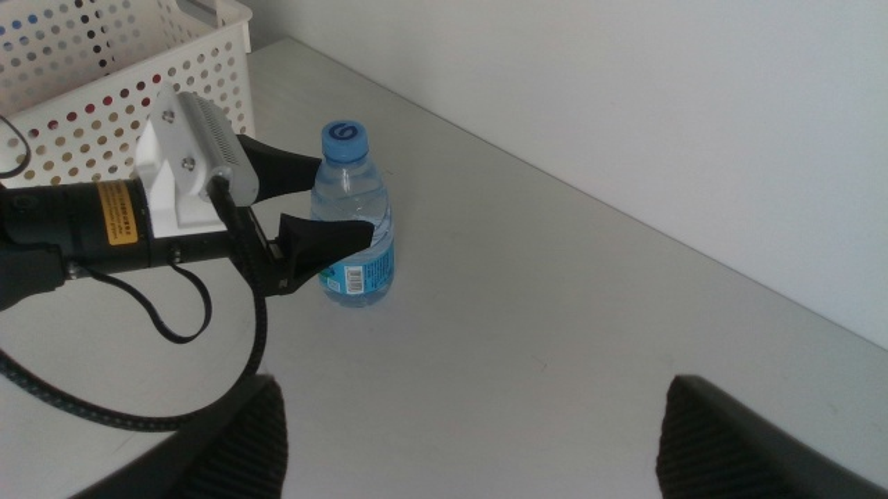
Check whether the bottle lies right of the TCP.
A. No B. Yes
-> A.
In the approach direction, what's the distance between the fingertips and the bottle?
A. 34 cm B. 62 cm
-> A.
